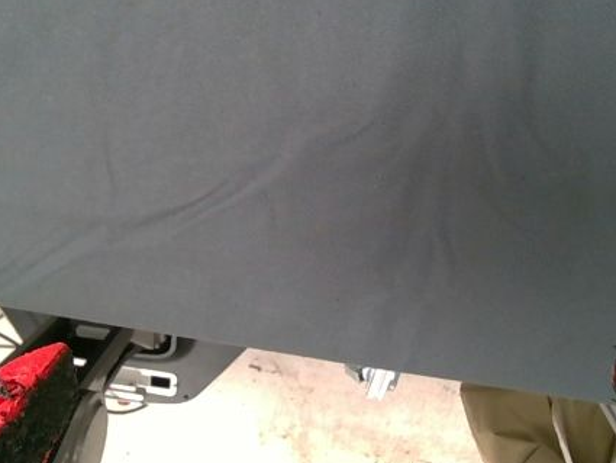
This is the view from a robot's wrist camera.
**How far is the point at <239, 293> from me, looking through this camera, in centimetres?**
30.6 cm

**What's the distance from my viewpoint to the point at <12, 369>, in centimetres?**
8.6 cm

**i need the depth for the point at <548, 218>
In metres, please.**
0.279 m

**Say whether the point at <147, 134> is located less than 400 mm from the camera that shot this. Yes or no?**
yes

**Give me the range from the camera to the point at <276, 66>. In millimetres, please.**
247 mm

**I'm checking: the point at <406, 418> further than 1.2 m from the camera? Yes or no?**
yes

